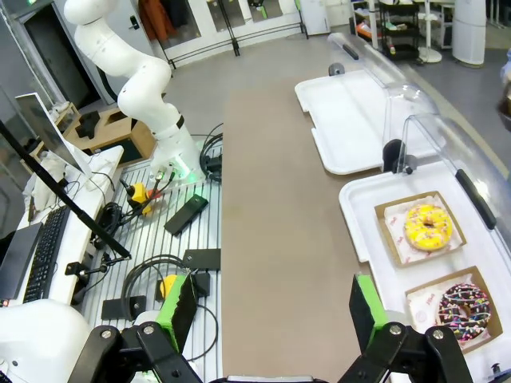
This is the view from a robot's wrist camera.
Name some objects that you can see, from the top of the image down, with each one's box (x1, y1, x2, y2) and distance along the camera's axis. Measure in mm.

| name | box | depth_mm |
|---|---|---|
| orange jacket | [139, 0, 176, 41] | 3133 |
| black rolling cart | [379, 2, 419, 61] | 2555 |
| clear plastic lid | [328, 34, 439, 158] | 471 |
| white plastic tray | [295, 70, 434, 175] | 767 |
| computer monitor | [16, 93, 92, 178] | 768 |
| cardboard box | [65, 108, 156, 165] | 2492 |
| clear plastic lid | [397, 114, 511, 267] | 283 |
| white plastic tray | [339, 162, 511, 382] | 553 |
| cardboard box | [375, 191, 466, 267] | 505 |
| yellow frosted donut | [405, 204, 453, 251] | 445 |
| black keyboard | [23, 207, 70, 302] | 777 |
| chocolate donut with sprinkles | [437, 283, 491, 342] | 332 |

